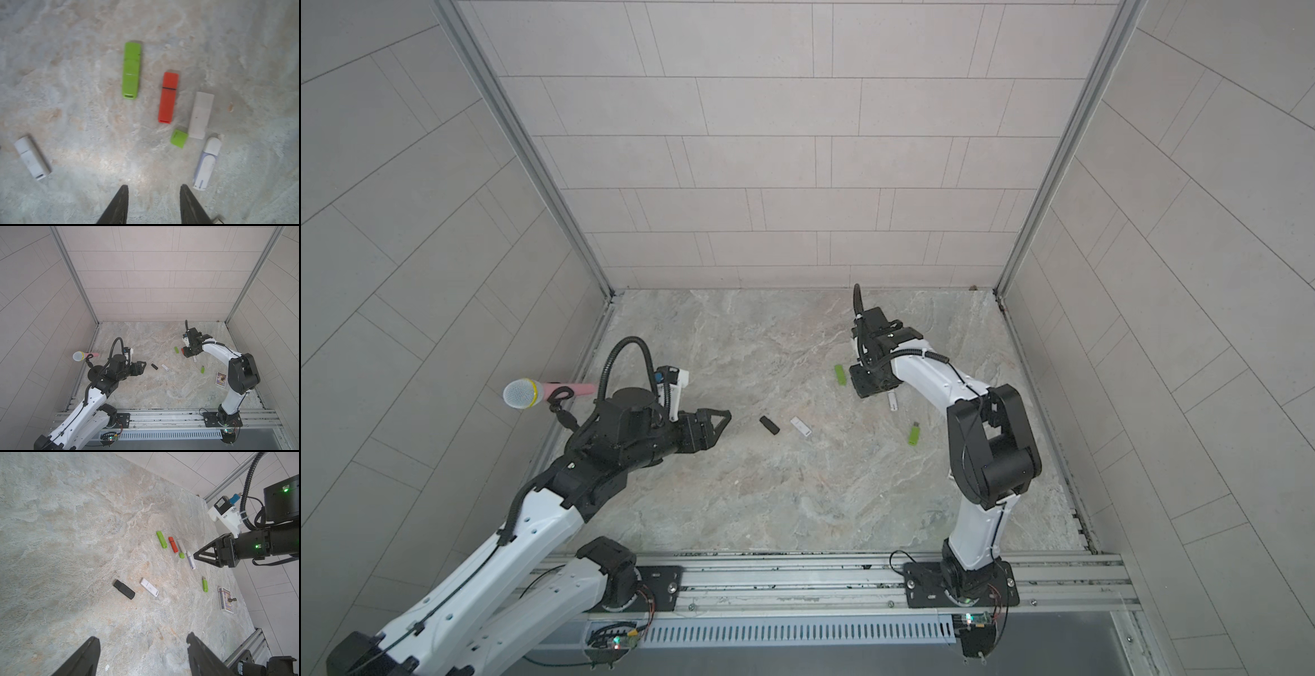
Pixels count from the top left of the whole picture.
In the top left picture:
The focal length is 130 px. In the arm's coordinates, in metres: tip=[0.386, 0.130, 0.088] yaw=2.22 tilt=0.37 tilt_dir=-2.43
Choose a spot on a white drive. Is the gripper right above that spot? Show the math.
White drive: pixel (200, 115)
Spot straight below the gripper: (156, 153)
Gap right in the image ~ 0.054 m
Gap up in the image ~ 0.049 m
Image right, in the arm's axes = (cos(yaw), sin(yaw)) = (cos(2.22), sin(2.22)) = (-0.605, 0.797)
Image up, in the arm's axes = (-sin(yaw), cos(yaw)) = (-0.797, -0.605)
Move = gap right * image right + gap up * image up = 0.054 * (-0.605, 0.797) + 0.049 * (-0.797, -0.605) = (-0.072, 0.013) m
New position = tip + move = (0.386, 0.130) + (-0.072, 0.013) = (0.314, 0.143) m
Length of the move = sqrt((-0.072)**2 + 0.013**2) = 0.073 m
Lined up (within 0.02 m)? 0.073 >= 0.02, so no
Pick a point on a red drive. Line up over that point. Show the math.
Red drive: pixel (168, 98)
Spot straight below the gripper: (156, 153)
Gap right in the image ~ 0.014 m
Gap up in the image ~ 0.068 m
Image right, in the arm's axes = (cos(yaw), sin(yaw)) = (cos(2.22), sin(2.22)) = (-0.605, 0.797)
Image up, in the arm's axes = (-sin(yaw), cos(yaw)) = (-0.797, -0.605)
Move = gap right * image right + gap up * image up = 0.014 * (-0.605, 0.797) + 0.068 * (-0.797, -0.605) = (-0.063, -0.030) m
New position = tip + move = (0.386, 0.130) + (-0.063, -0.030) = (0.323, 0.100) m
Length of the move = sqrt((-0.063)**2 + (-0.030)**2) = 0.070 m
Lined up already (within 0.02 m)? 0.070 >= 0.02, so no
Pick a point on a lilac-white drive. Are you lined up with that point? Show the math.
Lilac-white drive: pixel (206, 164)
Spot straight below the gripper: (156, 153)
Gap right in the image ~ 0.063 m
Gap up in the image ~ -0.009 m
Image right, in the arm's axes = (cos(yaw), sin(yaw)) = (cos(2.22), sin(2.22)) = (-0.605, 0.797)
Image up, in the arm's axes = (-sin(yaw), cos(yaw)) = (-0.797, -0.605)
Move = gap right * image right + gap up * image up = 0.063 * (-0.605, 0.797) + (-0.009) * (-0.797, -0.605) = (-0.031, 0.056) m
New position = tip + move = (0.386, 0.130) + (-0.031, 0.056) = (0.355, 0.186) m
Length of the move = sqrt((-0.031)**2 + 0.056**2) = 0.064 m
Lined up (within 0.02 m)? 0.064 >= 0.02, so no
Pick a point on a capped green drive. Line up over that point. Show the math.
Capped green drive: pixel (131, 70)
Spot straight below the gripper: (156, 153)
Gap right in the image ~ -0.029 m
Gap up in the image ~ 0.097 m
Image right, in the arm's axes = (cos(yaw), sin(yaw)) = (cos(2.22), sin(2.22)) = (-0.605, 0.797)
Image up, in the arm's axes = (-sin(yaw), cos(yaw)) = (-0.797, -0.605)
Move = gap right * image right + gap up * image up = -0.029 * (-0.605, 0.797) + 0.097 * (-0.797, -0.605) = (-0.060, -0.082) m
New position = tip + move = (0.386, 0.130) + (-0.060, -0.082) = (0.326, 0.048) m
Length of the move = sqrt((-0.060)**2 + (-0.082)**2) = 0.102 m
Lined up already (within 0.02 m)? 0.102 >= 0.02, so no
